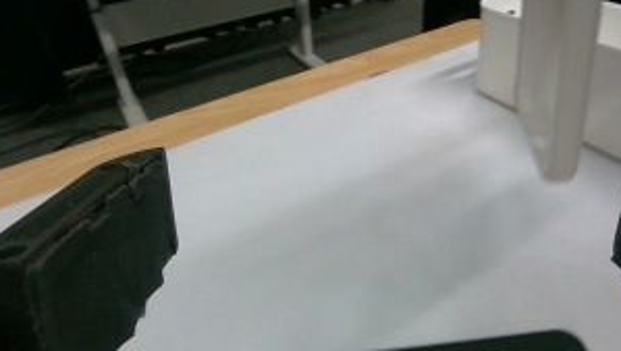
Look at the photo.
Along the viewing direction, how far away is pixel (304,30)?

Roughly 191 centimeters

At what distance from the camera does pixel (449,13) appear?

Roughly 149 centimeters

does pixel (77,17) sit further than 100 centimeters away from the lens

Yes

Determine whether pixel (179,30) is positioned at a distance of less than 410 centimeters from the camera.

Yes

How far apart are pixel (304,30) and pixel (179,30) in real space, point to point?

Roughly 51 centimeters

